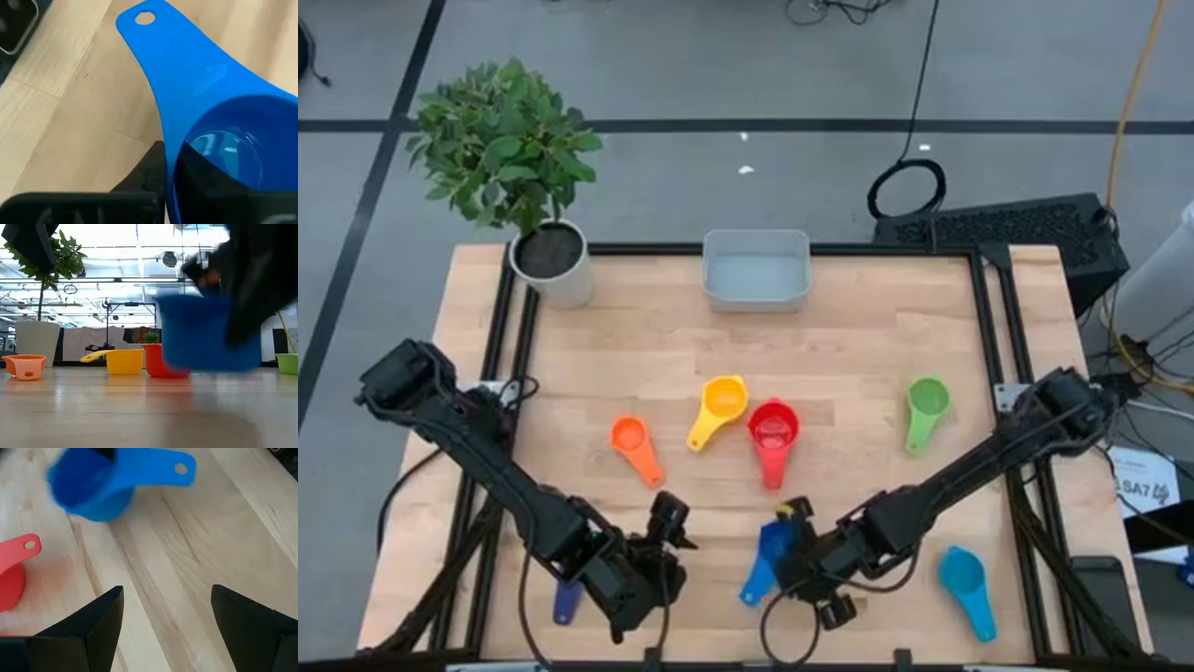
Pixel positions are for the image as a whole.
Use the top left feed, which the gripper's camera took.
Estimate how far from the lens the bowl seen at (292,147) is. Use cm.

Close to 10.9 cm.

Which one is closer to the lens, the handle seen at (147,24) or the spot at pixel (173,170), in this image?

The spot at pixel (173,170) is nearer the lens.

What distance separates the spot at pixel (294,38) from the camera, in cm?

About 18.2 cm from the camera.

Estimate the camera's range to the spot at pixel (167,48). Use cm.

Its depth is about 10.2 cm.

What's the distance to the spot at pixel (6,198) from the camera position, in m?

That's 0.140 m.

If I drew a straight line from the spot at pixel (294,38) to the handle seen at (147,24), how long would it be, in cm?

Estimated: 14.8 cm.

